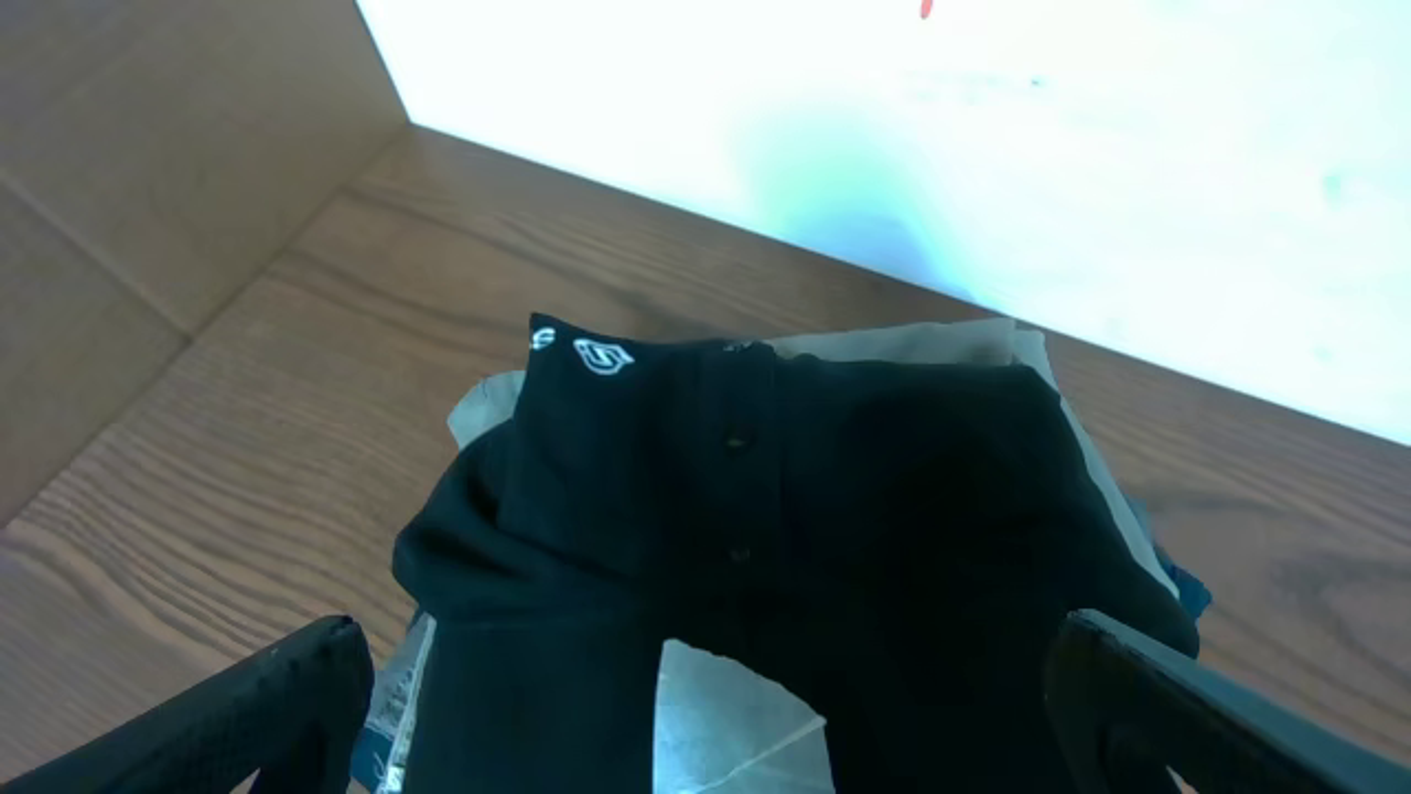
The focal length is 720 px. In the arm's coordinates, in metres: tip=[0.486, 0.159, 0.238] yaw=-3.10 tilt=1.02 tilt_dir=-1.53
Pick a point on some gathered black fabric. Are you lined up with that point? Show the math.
Gathered black fabric: at (830, 519)
Going straight down, the gripper lands at: (707, 750)
Gap right in the image ≈ 0.039 m
Gap up in the image ≈ 0.067 m
Image right, in the arm's axes = (cos(yaw), sin(yaw)) = (cos(-3.10), sin(-3.10)) = (-0.999, -0.042)
Image up, in the arm's axes = (-sin(yaw), cos(yaw)) = (0.042, -0.999)
Move = gap right × image right + gap up × image up = 0.039 × (-0.999, -0.042) + 0.067 × (0.042, -0.999) = (-0.036, -0.069) m
Target = tip + move = (0.486, 0.159) + (-0.036, -0.069) = (0.450, 0.090) m
Length of the move = √((-0.036)² + (-0.069)²) = 0.078 m
Lined up (within 0.02 m)? 0.078 ≥ 0.02, so no
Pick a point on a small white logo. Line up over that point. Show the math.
Small white logo: at (605, 356)
Going straight down, the gripper lands at: (707, 750)
Gap right in the image ≈ -0.039 m
Gap up in the image ≈ 0.132 m
Image right, in the arm's axes = (cos(yaw), sin(yaw)) = (cos(-3.10), sin(-3.10)) = (-0.999, -0.042)
Image up, in the arm's axes = (-sin(yaw), cos(yaw)) = (0.042, -0.999)
Move = gap right × image right + gap up × image up = -0.039 × (-0.999, -0.042) + 0.132 × (0.042, -0.999) = (0.045, -0.130) m
Target = tip + move = (0.486, 0.159) + (0.045, -0.130) = (0.531, 0.029) m
Length of the move = √(0.045² + (-0.130)²) = 0.138 m
Already lined up (within 0.02 m)? 0.138 ≥ 0.02, so no
